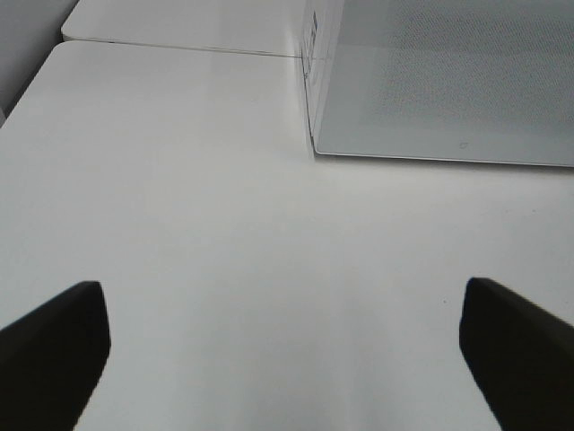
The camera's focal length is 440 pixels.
Q: how far the surface at x=407, y=155 from the surface at x=168, y=268
(in centimeters) Leave out the unit.
A: 29.0
Q: What's the depth of the surface at x=407, y=155 in this frame? (in centimeters) Leave out the unit.
A: 50.7
Q: Estimate the camera's range to the surface at x=389, y=253. (in centimeters) Leave out the unit.
A: 43.2
Q: Is the distance from the camera to the surface at x=16, y=109 smaller than the distance from the camera to the surface at x=299, y=277? Return a boolean.
A: false
Q: How far is the surface at x=16, y=109 located from the surface at x=473, y=286? (in centimeters) Leave out the unit.
A: 58.5
Q: Under 17 cm from the camera, the surface at x=168, y=268? Return a boolean.
A: false
